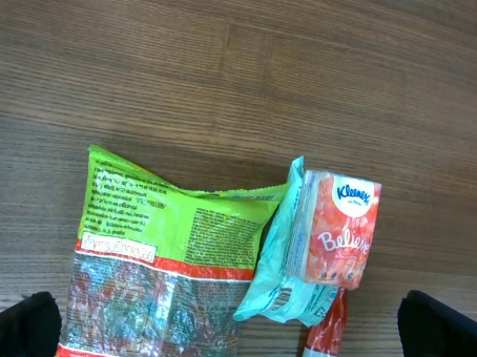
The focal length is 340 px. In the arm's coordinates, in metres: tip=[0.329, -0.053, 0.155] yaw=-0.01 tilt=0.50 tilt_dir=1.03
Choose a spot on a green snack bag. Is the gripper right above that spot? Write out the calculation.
Green snack bag: at (168, 240)
Spot straight below the gripper: (174, 232)
Gap right in the image: about -0.004 m
Gap up in the image: about -0.006 m
Image right, in the arm's axes = (cos(yaw), sin(yaw)) = (cos(-0.01), sin(-0.01)) = (1.000, -0.010)
Image up, in the arm's axes = (-sin(yaw), cos(yaw)) = (0.010, 1.000)
Move = gap right * image right + gap up * image up = -0.004 * (1.000, -0.010) + (-0.006) * (0.010, 1.000) = (-0.004, -0.006) m
Target = tip + move = (0.329, -0.053) + (-0.004, -0.006) = (0.325, -0.059) m
Distance to move = sqrt((-0.004)^2 + (-0.006)^2) = 0.007 m
Lined up (within 0.02 m)? 0.007 < 0.02, so yes
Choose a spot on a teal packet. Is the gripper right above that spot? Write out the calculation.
Teal packet: at (283, 298)
Spot straight below the gripper: (174, 232)
Gap right in the image: about 0.077 m
Gap up in the image: about -0.049 m
Image right, in the arm's axes = (cos(yaw), sin(yaw)) = (cos(-0.01), sin(-0.01)) = (1.000, -0.010)
Image up, in the arm's axes = (-sin(yaw), cos(yaw)) = (0.010, 1.000)
Move = gap right * image right + gap up * image up = 0.077 * (1.000, -0.010) + (-0.049) * (0.010, 1.000) = (0.077, -0.050) m
Target = tip + move = (0.329, -0.053) + (0.077, -0.050) = (0.406, -0.103) m
Distance to move = sqrt(0.077^2 + (-0.050)^2) = 0.092 m
Lined up (within 0.02 m)? 0.092 >= 0.02, so no
